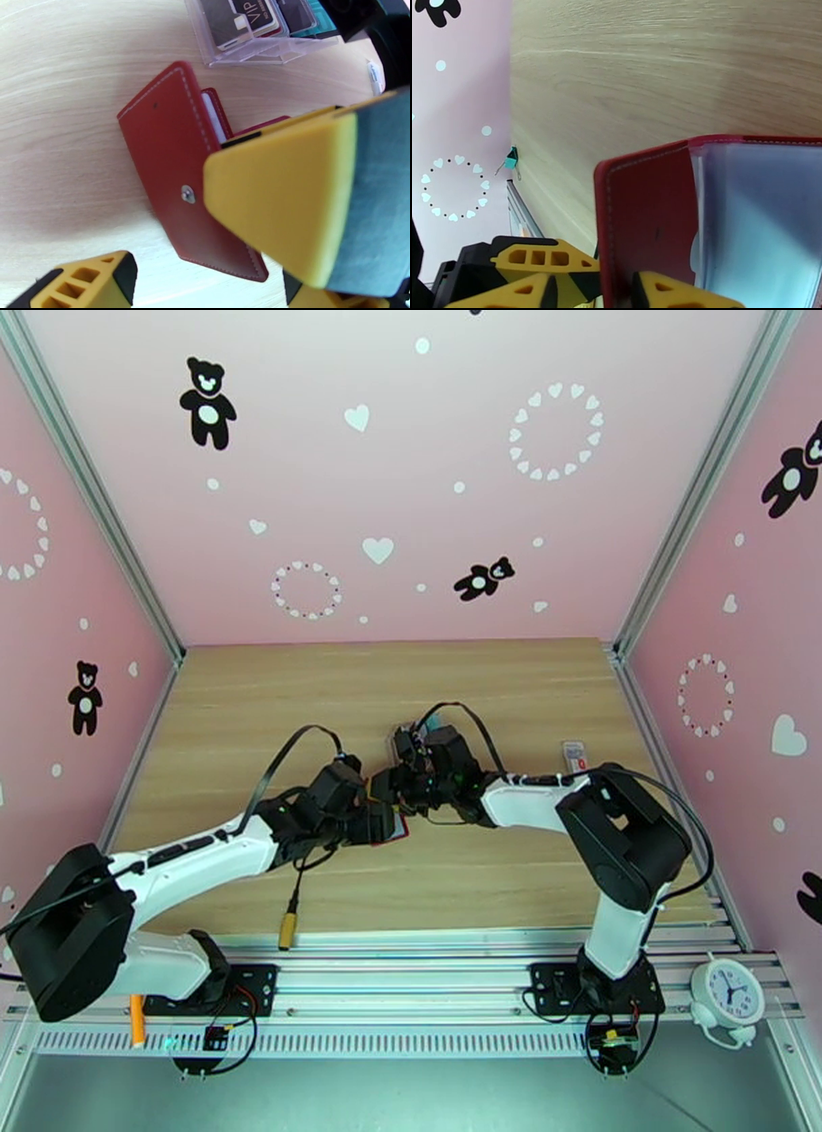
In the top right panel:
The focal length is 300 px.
What is the distance between the camera and the card holder at <644, 234>? Give it in cm. Roughly is fine. Answer: About 10 cm
In the camera on the hand, the card holder at <644, 234> is how much up or down from the gripper center line? Give it in cm. Roughly is fine. Answer: Up 1 cm
The card holder at <644, 234>: left or right of the hand? Answer: Right
